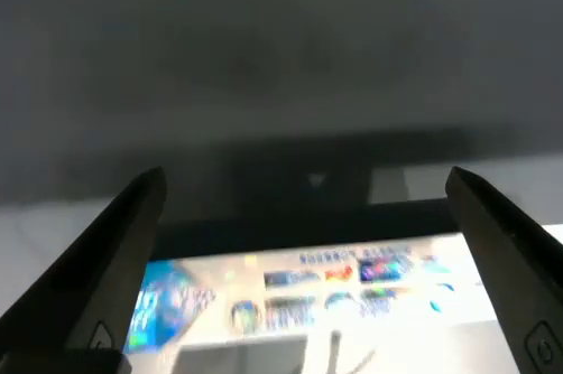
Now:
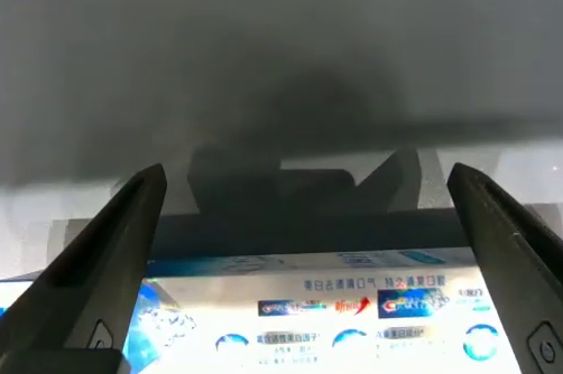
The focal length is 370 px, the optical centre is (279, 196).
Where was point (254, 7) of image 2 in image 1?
[259, 54]
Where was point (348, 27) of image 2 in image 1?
[335, 70]
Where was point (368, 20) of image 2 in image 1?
[351, 64]
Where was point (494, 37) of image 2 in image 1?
[452, 77]
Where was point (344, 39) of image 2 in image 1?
[333, 79]
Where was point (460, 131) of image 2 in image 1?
[429, 152]
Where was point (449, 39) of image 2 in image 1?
[417, 79]
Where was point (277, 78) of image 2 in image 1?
[279, 111]
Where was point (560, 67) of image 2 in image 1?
[506, 100]
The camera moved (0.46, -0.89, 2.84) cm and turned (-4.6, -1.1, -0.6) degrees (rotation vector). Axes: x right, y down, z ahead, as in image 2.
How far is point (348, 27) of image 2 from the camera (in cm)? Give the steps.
Same point in image 1: (335, 70)
Lens distortion: small
With the camera's turn undone = (335, 70) rotated by (4.6, 1.1, 0.6) degrees = (346, 36)
Parallax in y = 36 − 27 = 9 px, too small to triangulate
Depth ≈ 14.2 cm
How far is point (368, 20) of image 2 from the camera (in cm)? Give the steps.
Same point in image 1: (351, 64)
Lens distortion: small
With the camera's turn undone = (351, 64) rotated by (4.6, 1.1, 0.6) degrees = (362, 30)
Parallax in y = 30 − 20 = 10 px
Pixels from centre = 30 − 196 = -166 px
Depth = (focal length × move down − pixels from centre × move ahead) ÷ parallax = (370 × (-0.89) − (-166) × 2.84) ÷ 10 = (-329.3 − (-471.44)) ÷ 10 = 142.14 ÷ 10 = 14.2 cm
